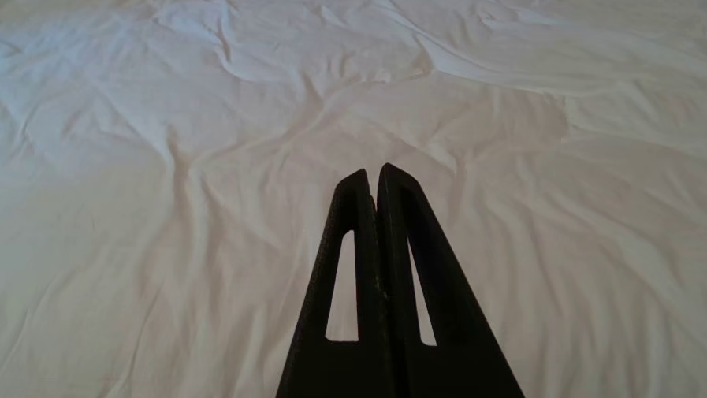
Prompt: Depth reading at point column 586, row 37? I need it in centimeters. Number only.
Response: 78.6

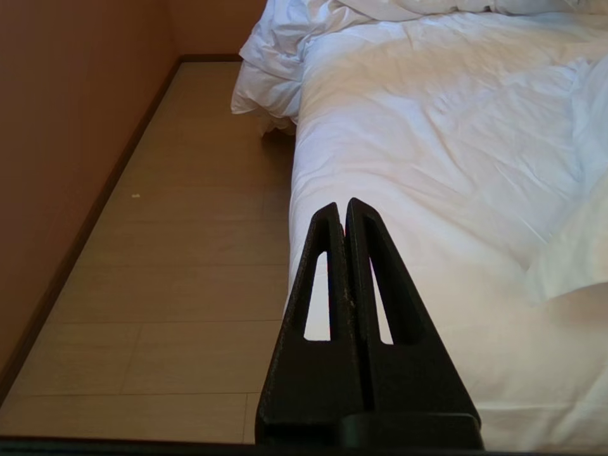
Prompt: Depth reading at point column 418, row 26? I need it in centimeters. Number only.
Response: 106.6

